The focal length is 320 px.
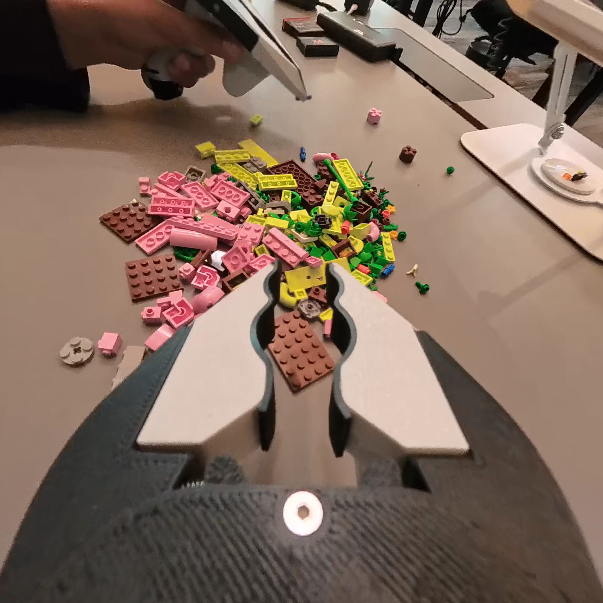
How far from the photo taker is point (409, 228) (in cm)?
28.8

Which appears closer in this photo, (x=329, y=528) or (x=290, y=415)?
(x=329, y=528)

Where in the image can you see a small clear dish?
(563, 175)

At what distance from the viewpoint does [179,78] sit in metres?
0.296

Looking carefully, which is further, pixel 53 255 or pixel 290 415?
pixel 53 255

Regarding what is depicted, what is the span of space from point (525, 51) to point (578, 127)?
1.014 meters

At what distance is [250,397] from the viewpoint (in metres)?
0.074

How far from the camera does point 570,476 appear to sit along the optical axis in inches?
7.49

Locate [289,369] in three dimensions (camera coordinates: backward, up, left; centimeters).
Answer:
(-19.5, -4.1, 0.7)

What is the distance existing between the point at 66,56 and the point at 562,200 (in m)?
0.505

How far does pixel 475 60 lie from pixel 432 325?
312.6 cm

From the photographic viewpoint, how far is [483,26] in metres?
1.658

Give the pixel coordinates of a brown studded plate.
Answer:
(299, 349)

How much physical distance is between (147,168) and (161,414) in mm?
271

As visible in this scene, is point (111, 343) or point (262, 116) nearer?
point (111, 343)

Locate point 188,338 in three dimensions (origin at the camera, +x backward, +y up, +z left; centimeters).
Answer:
(-9.0, -1.0, 3.2)

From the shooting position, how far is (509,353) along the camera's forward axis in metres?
0.231

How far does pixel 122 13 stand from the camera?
251 mm

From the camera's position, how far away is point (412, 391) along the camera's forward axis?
75mm
